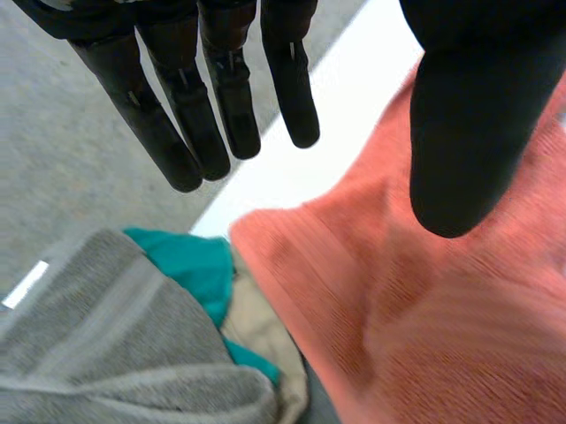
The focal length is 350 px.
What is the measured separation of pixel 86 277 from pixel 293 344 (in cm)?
18.3

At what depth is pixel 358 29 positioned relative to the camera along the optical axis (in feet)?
2.22

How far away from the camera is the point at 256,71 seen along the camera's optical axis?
0.67 metres

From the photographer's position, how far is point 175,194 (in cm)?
63.2

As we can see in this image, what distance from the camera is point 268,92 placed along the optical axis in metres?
0.68

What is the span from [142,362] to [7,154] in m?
0.45

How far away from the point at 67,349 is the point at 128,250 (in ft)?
0.32

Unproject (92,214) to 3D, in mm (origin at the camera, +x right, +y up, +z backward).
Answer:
(-317, 1, -572)

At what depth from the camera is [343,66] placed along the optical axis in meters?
0.62

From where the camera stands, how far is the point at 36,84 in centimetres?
51.0

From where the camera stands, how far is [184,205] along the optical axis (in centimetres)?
64.3

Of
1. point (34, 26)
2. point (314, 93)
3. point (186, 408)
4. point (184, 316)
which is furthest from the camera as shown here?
point (314, 93)

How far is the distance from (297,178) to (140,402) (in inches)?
14.64

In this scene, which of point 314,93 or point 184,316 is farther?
point 314,93

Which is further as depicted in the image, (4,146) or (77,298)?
(4,146)

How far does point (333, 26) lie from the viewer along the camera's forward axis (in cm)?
72.4

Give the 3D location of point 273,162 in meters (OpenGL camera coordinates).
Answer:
(-0.017, 0.091, -0.596)
